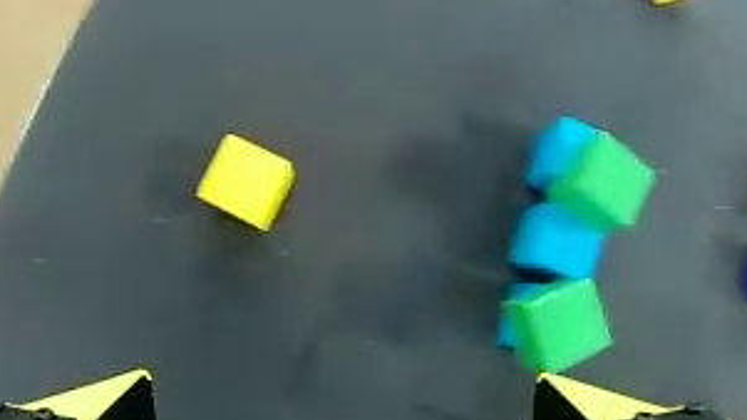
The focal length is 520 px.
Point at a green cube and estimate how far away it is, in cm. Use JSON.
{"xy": [557, 326], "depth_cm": 18.3}
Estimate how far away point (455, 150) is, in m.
0.254
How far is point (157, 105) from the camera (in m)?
0.252
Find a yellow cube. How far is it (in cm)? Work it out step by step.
Position in the image: (249, 180)
Edges: (209, 162), (285, 200)
Apparent size = √((285 - 209)² + (200 - 162)²) = 85 px
Physical size ≈ 3.6 cm
Depth = focal length · physical size / apparent size = 520 · 3.6 / 85 = 22.0 cm
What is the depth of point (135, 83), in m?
0.254
